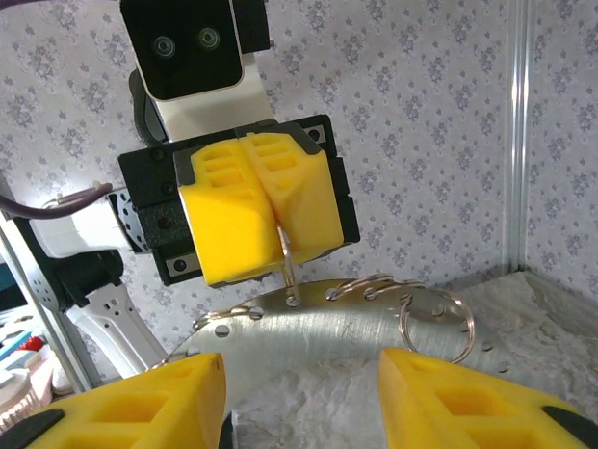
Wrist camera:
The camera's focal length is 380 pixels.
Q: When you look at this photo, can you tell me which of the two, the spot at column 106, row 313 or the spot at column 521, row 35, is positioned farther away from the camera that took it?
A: The spot at column 521, row 35
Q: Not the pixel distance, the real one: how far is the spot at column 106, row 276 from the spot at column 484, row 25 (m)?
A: 0.815 m
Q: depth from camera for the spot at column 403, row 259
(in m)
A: 0.878 m
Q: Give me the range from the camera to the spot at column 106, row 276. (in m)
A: 0.453 m
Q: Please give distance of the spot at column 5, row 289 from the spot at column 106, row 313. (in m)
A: 1.043 m
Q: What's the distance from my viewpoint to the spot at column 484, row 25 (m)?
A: 0.746 m
